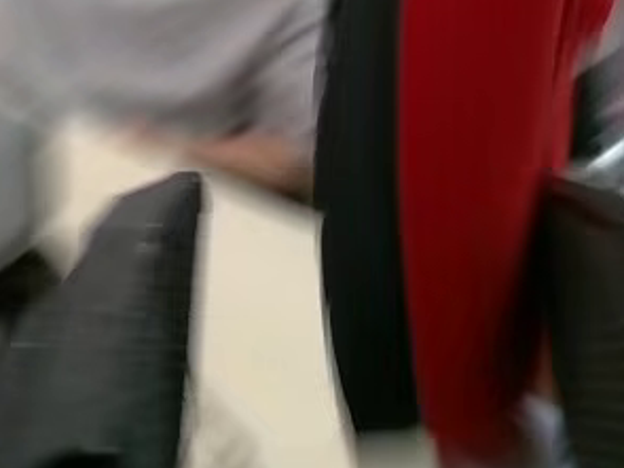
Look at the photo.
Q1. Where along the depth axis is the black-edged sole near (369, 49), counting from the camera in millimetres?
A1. 77 millimetres

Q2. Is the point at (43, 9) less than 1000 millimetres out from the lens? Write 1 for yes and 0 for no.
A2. 1

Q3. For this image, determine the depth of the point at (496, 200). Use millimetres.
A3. 82 millimetres

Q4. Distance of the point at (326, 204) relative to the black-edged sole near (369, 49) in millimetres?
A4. 16 millimetres

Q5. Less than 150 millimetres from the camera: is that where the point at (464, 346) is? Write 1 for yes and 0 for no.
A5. 1

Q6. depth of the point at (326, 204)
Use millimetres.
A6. 84 millimetres

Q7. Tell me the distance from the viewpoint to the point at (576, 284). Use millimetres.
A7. 76 millimetres

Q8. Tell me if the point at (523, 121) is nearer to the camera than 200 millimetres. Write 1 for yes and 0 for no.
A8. 1

